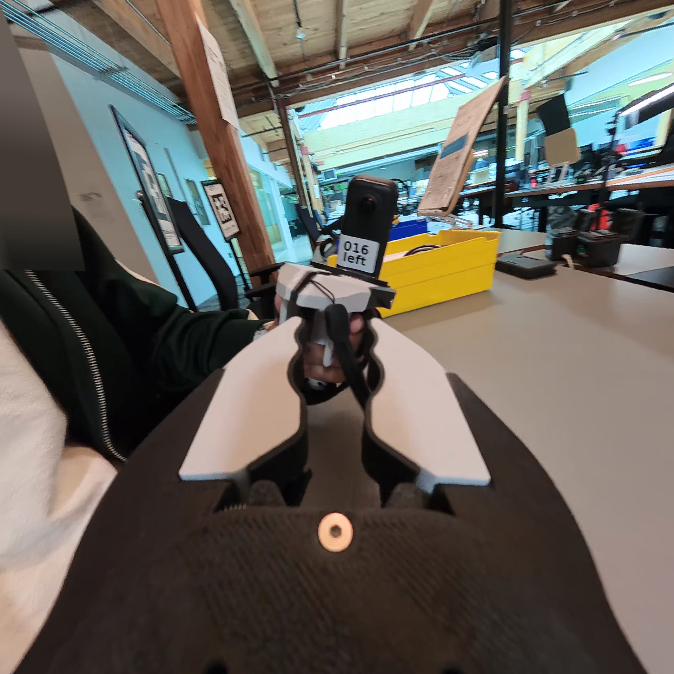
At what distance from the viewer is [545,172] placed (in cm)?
322.9

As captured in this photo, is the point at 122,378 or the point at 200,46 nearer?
the point at 122,378

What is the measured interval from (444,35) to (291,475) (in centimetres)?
667.1

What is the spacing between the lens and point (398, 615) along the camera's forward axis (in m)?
0.04

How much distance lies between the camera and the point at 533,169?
345.2cm

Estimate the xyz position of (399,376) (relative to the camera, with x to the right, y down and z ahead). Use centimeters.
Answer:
(2.1, 1.3, 9.3)

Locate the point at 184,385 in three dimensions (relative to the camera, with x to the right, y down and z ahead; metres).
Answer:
(-0.198, 0.063, 0.368)

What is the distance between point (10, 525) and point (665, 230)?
2.88 m

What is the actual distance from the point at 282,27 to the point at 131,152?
17.162ft

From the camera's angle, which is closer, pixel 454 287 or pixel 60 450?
pixel 60 450

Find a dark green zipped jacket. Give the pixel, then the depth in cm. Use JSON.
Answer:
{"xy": [109, 346], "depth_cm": 29.9}

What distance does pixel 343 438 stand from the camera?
0.27 meters

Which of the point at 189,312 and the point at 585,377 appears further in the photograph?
the point at 189,312

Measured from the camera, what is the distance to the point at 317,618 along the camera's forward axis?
0.04 meters

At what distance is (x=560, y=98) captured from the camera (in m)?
1.99

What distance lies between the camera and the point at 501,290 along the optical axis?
0.53 metres

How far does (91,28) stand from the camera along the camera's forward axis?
10.602 feet

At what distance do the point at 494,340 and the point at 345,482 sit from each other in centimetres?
27.4

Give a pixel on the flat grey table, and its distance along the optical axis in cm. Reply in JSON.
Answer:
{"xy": [547, 346], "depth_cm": 33.6}

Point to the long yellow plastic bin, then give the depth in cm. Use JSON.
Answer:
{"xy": [437, 262], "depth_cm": 48.6}
